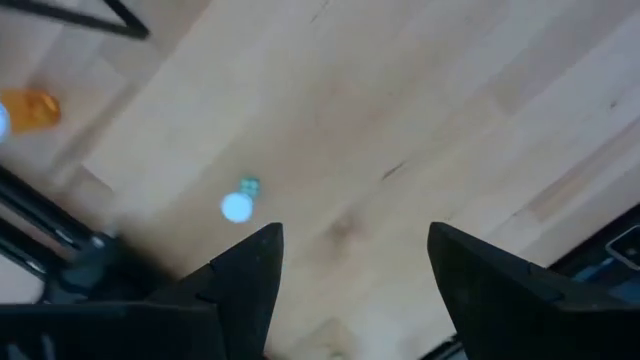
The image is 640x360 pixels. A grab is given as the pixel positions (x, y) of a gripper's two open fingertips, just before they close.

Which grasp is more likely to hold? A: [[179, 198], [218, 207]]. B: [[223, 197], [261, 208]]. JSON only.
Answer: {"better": "B", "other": "misses"}

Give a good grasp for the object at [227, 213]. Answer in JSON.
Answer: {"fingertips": [[222, 184], [266, 207]]}

